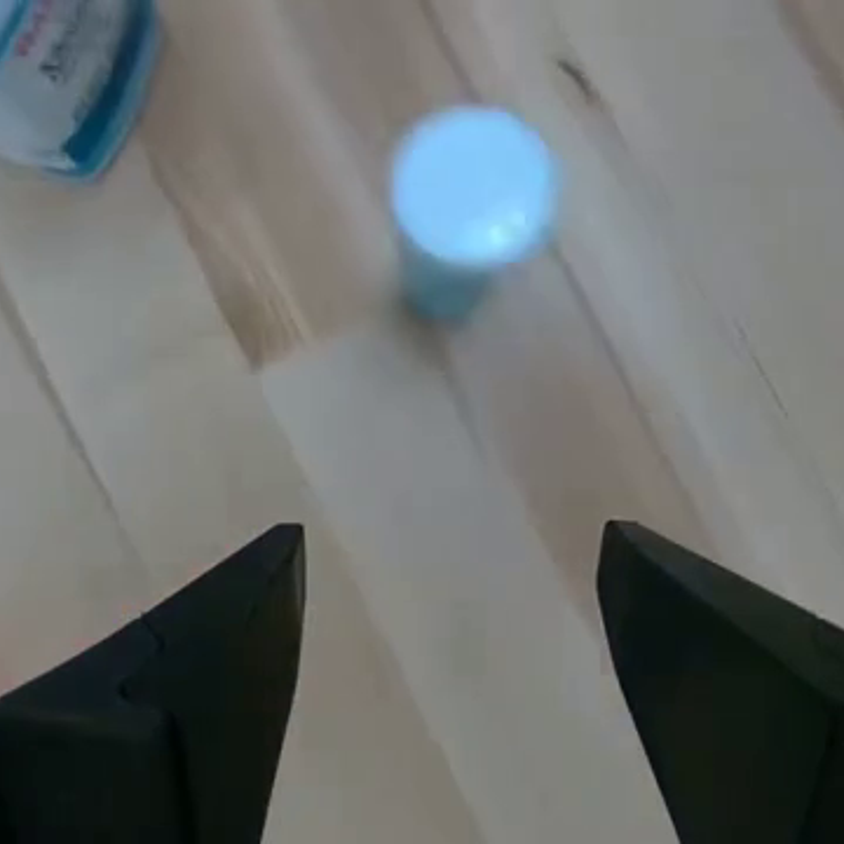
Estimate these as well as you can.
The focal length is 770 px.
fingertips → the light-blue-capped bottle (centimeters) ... 5.7
